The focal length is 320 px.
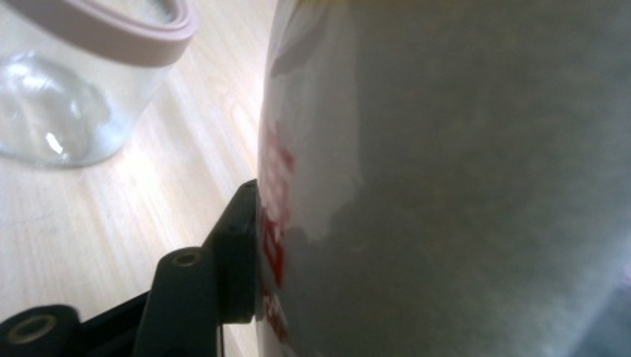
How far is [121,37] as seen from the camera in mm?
120

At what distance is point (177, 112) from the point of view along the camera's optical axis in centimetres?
24.8

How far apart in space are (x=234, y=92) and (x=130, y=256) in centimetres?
20.0

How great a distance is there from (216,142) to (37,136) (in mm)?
122

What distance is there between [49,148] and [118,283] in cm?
7.5

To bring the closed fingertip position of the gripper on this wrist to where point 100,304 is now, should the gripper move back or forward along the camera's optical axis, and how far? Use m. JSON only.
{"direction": "forward", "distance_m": 0.032}

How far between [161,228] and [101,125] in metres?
0.063

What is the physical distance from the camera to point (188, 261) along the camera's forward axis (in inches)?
2.95

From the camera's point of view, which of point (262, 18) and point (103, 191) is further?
point (262, 18)

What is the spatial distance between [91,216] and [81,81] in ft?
0.224

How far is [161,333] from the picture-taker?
0.184 ft

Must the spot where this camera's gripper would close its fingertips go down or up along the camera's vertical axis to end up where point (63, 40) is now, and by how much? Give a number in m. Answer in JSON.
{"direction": "up", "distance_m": 0.056}

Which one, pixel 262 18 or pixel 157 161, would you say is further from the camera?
pixel 262 18

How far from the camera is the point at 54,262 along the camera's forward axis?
0.462ft

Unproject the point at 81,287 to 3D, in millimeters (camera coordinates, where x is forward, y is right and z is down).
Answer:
(142, -104, 49)

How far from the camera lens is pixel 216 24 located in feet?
1.231

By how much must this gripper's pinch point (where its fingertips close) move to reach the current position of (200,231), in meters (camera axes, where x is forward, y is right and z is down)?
(0.090, -0.081, 0.027)

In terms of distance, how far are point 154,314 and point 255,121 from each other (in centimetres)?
27.3

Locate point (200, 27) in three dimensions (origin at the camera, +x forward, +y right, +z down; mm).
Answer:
(346, -123, -163)

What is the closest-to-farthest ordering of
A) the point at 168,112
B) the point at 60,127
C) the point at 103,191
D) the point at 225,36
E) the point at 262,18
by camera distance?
the point at 60,127
the point at 103,191
the point at 168,112
the point at 225,36
the point at 262,18

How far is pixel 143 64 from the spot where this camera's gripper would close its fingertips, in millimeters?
103

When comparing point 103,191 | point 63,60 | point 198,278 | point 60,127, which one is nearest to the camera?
point 198,278

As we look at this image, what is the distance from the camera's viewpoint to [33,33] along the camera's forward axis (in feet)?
0.370

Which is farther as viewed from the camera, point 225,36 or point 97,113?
point 225,36

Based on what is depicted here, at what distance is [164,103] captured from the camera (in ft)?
0.799

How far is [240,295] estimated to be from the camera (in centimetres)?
7.9

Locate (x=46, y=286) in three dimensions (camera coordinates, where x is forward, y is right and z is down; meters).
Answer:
(0.134, -0.112, 0.045)
